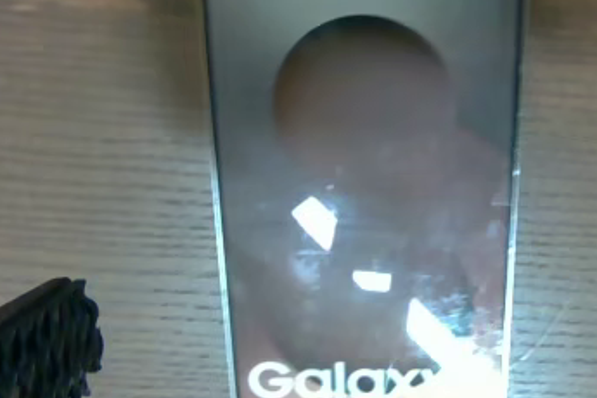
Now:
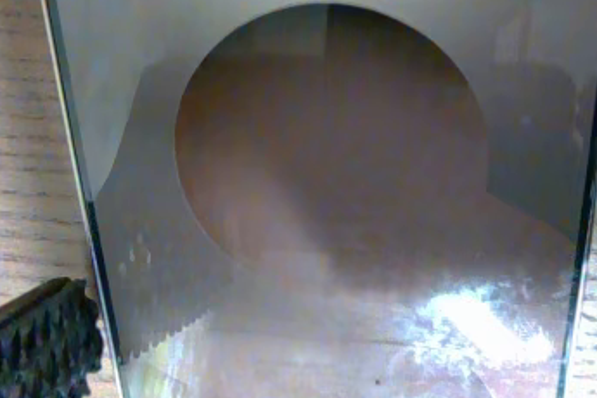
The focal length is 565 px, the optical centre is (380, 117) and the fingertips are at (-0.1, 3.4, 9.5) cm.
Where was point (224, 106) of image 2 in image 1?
[302, 76]
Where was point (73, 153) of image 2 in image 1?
[210, 110]
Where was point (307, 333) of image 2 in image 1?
[347, 221]
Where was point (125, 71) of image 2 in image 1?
[246, 57]
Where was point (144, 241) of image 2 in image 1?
[243, 167]
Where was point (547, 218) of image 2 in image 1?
[493, 147]
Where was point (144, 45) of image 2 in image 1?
[257, 41]
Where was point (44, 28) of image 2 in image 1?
[197, 34]
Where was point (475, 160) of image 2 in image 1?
[447, 106]
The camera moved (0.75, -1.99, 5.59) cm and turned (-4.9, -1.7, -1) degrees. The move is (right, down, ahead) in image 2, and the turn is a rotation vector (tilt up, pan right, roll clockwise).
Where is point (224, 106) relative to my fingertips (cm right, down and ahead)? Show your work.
In image 1: (302, 76)
Lens distortion: small
Corrected for the turn = (302, 76) rotated by (4.9, 1.7, 1) degrees = (319, 26)
Disparity in x = 319 - 224 = 95 px
Pixels from centre = 319 - 380 = -61 px
Depth = (focal length * move right - pixels from centre * move ahead) / disparity = (565 * 0.75 - (-61) * 5.59) / 95 = (423.75 - (-340.99)) / 95 = 764.74 / 95 = 8.0 cm
Right of the camera = (x - centre x) * depth / focal length = (224 - 380) * 8.0 / 565 = -2.2 cm
Down from the camera = (y - centre y) * depth / focal length = (106 - 117) * 8.0 / 565 = -0.2 cm
From the fingertips = (right, down, depth) - fingertips = (-2.2, -0.2, 8.0) - (-0.1, 3.4, 9.5) = (-2.1, -3.6, -1.5) cm
Between the fingers? no
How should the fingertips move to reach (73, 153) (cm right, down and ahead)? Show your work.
In image 1: (210, 110)
Lens distortion: small
Corrected for the turn = (210, 110) rotated by (4.9, 1.7, 1) degrees = (228, 59)
Disparity in x = 228 - 73 = 155 px
Pixels from centre = 228 - 380 = -152 px
Depth = (focal length * move right - pixels from centre * move ahead) / disparity = (565 * 0.75 - (-152) * 5.59) / 155 = (423.75 - (-849.68)) / 155 = 1273.43 / 155 = 8.2 cm
Right of the camera = (x - centre x) * depth / focal length = (73 - 380) * 8.2 / 565 = -4.5 cm
Down from the camera = (y - centre y) * depth / focal length = (153 - 117) * 8.2 / 565 = 0.5 cm
From the fingertips = (right, down, depth) - fingertips = (-4.5, 0.5, 8.2) - (-0.1, 3.4, 9.5) = (-4.4, -2.9, -1.3) cm
Between the fingers? no
